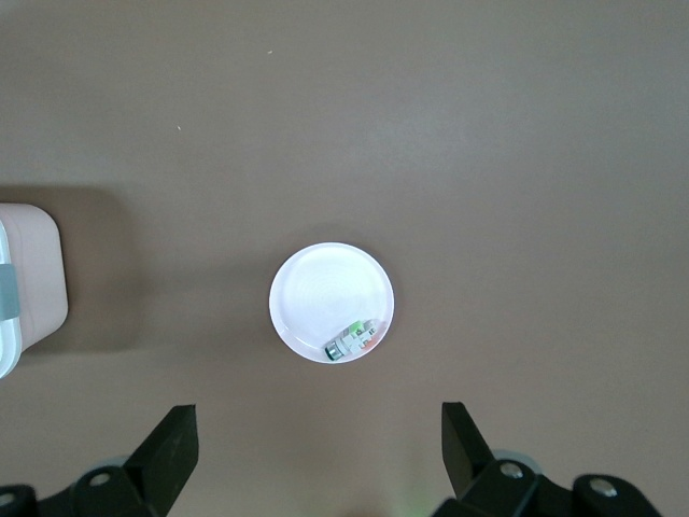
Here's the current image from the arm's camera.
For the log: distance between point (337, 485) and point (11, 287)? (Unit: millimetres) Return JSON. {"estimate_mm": 545}
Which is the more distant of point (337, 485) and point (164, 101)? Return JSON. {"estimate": "point (337, 485)"}
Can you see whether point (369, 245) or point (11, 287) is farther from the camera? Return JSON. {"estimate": "point (369, 245)"}
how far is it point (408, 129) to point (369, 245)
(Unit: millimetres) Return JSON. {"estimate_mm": 173}
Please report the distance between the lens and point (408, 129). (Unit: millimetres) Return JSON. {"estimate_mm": 589}
